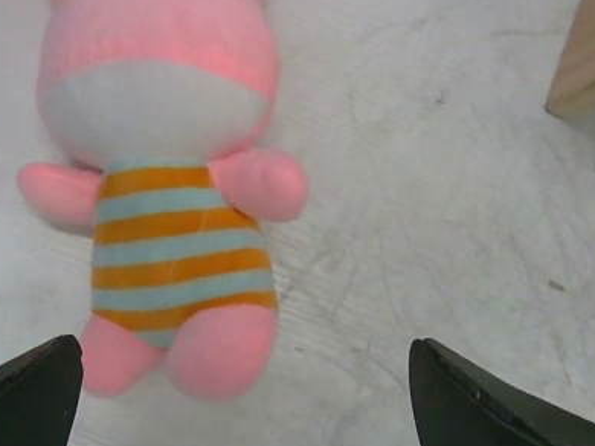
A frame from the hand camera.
whats the distance gripper tips -> the striped outfit @ (180,254)
A) 15.0 inches
B) 30.7 inches
C) 7.3 inches
D) 3.6 inches
Answer: D) 3.6 inches
left/right distance from the fingertips to the upper-centre striped doll @ (159,48)
A) left 1.4 inches
B) right 1.4 inches
Answer: A) left 1.4 inches
How far does the TCP still need to travel forward to reach the level of the upper-centre striped doll @ (159,48)?
A) 8.6 inches
B) 16.1 inches
C) 2.4 inches
D) 4.6 inches
Answer: D) 4.6 inches
